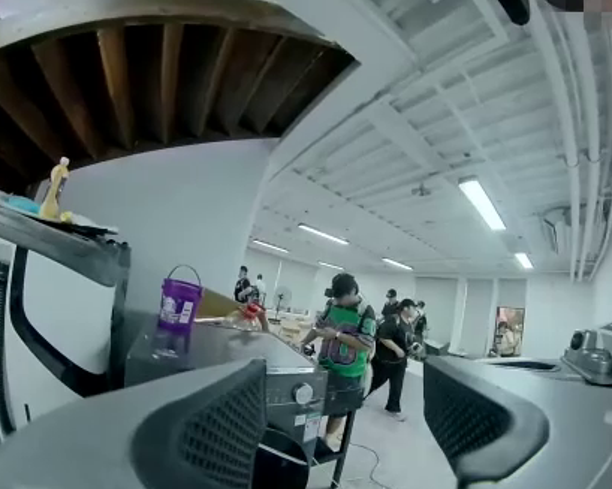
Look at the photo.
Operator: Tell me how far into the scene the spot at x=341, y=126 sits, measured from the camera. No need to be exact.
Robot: It's roughly 64 inches from the lens.
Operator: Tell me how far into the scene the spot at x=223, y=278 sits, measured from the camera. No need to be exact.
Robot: It's roughly 80 inches from the lens.
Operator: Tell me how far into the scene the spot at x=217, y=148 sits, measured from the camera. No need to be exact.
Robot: It's roughly 76 inches from the lens.
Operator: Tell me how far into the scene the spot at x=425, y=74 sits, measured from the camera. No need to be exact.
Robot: It's roughly 37 inches from the lens.
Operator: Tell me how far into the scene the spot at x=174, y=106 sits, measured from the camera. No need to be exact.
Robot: It's roughly 54 inches from the lens.
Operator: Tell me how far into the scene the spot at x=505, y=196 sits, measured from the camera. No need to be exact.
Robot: It's roughly 78 inches from the lens.
